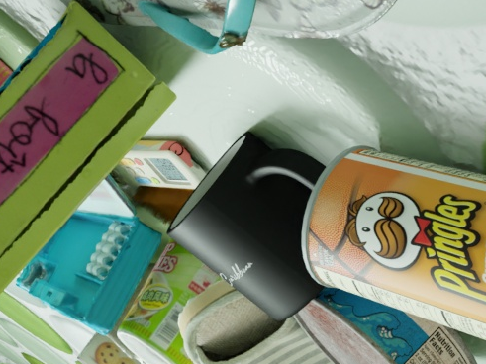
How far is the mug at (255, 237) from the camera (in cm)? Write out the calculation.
Opposite edges: (194, 188), (322, 287)
Physical size ≈ 9.5 cm
Size in the image = √((322 - 194)² + (287 - 188)²) = 162 px
Focal length ≈ 910 px
Distance from the camera = focal length × physical size / size in the image = 910 × 9.5 / 162 = 53.4 cm
